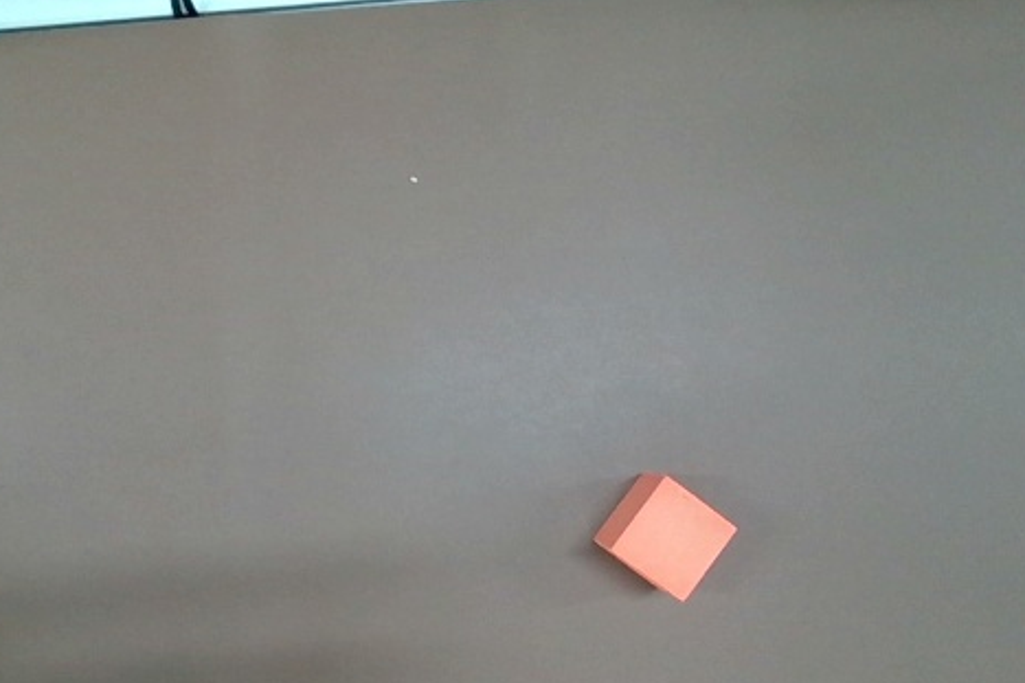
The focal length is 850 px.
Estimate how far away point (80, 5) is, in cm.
62.3
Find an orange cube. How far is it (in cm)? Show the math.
Pixel: (663, 536)
Opposite edges: (637, 571), (695, 494)
Span in the image = √((695 - 637)² + (571 - 494)²) = 96 px
True span ≈ 6.3 cm
Distance from the camera = focal length × true span / span in the image = 850 × 6.3 / 96 = 55.8 cm
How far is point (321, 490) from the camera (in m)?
0.624
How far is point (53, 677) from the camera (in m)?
0.630
